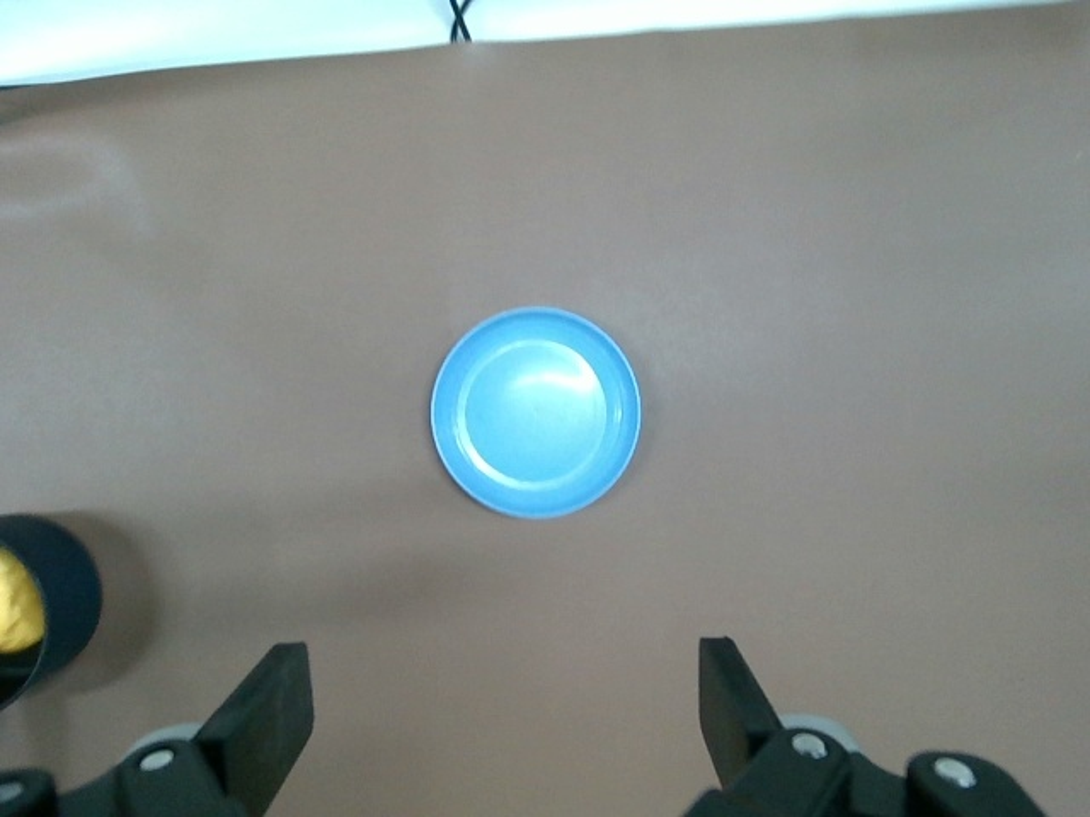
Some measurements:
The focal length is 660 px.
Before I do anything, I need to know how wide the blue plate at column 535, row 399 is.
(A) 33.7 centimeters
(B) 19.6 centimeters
B
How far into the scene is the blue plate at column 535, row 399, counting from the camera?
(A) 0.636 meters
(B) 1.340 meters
A
